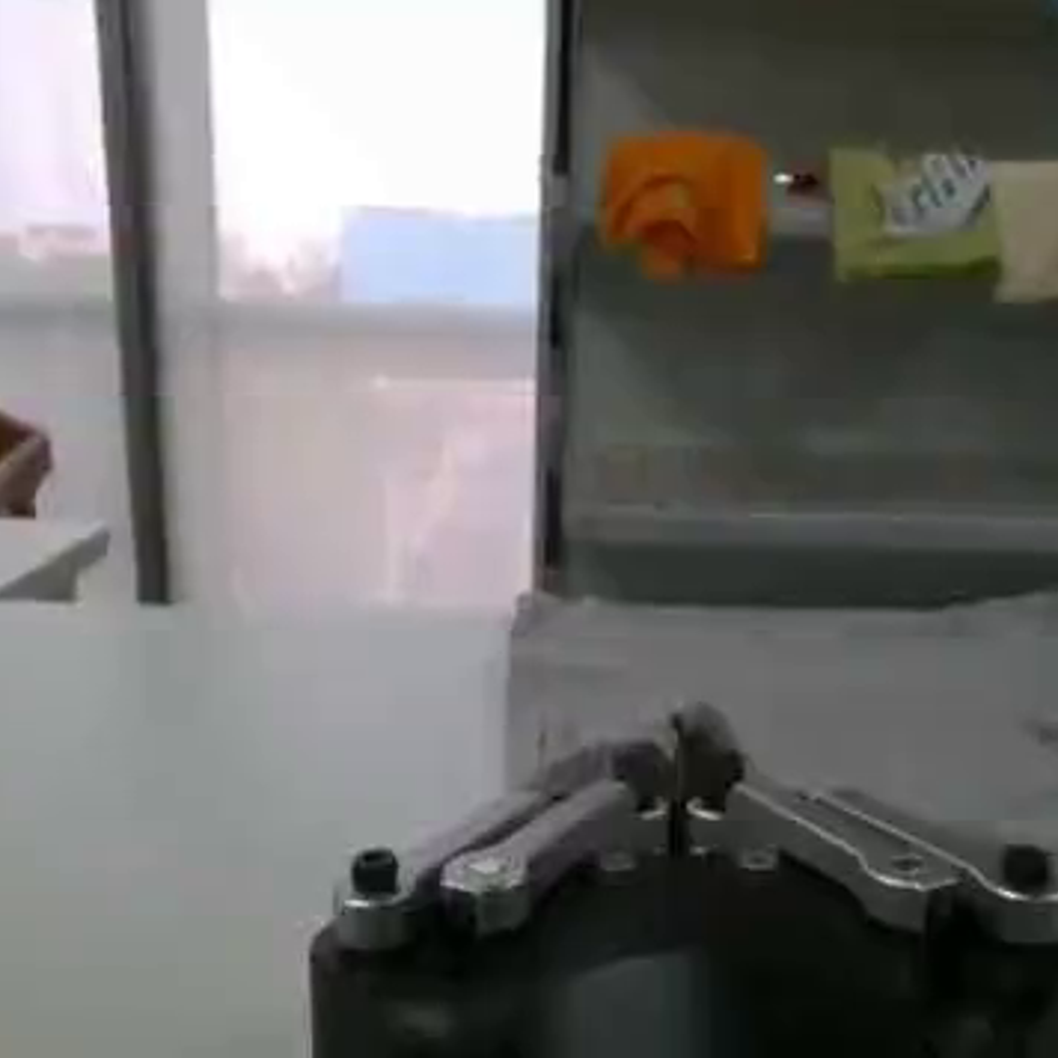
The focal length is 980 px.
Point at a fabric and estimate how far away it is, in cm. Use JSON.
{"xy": [682, 191], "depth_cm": 106.5}
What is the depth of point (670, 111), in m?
1.448
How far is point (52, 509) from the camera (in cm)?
173.7
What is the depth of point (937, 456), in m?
1.552
